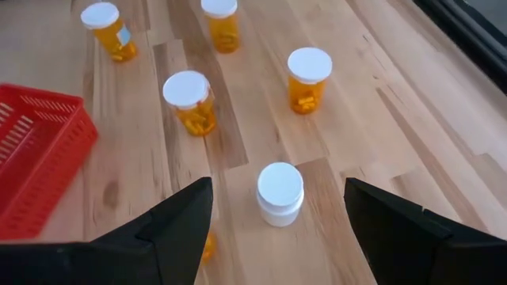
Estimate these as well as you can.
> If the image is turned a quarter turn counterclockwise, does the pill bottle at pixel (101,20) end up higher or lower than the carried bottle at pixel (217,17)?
lower
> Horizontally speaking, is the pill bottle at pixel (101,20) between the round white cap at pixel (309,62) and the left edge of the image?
yes
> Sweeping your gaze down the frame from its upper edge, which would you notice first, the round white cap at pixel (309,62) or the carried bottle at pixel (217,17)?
the carried bottle
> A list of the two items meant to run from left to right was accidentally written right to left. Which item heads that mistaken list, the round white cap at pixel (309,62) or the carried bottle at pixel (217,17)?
the round white cap
